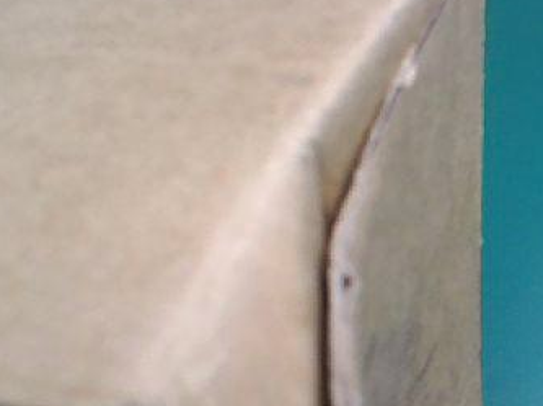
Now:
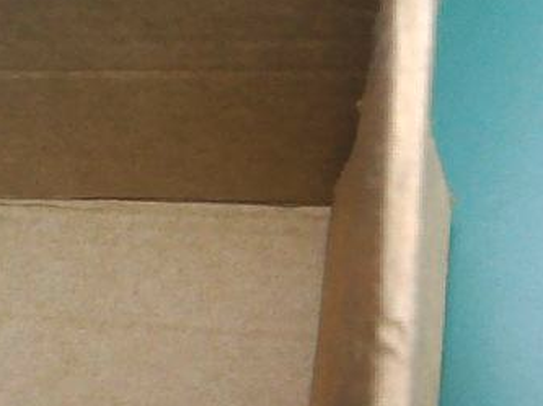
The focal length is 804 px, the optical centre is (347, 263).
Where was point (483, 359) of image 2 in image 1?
out of view
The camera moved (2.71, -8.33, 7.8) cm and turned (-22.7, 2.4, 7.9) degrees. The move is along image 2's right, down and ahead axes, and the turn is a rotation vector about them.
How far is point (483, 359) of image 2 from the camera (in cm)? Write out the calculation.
Same point in image 1: out of view, so can't triangulate
Depth by eye ≈ 18.9 cm
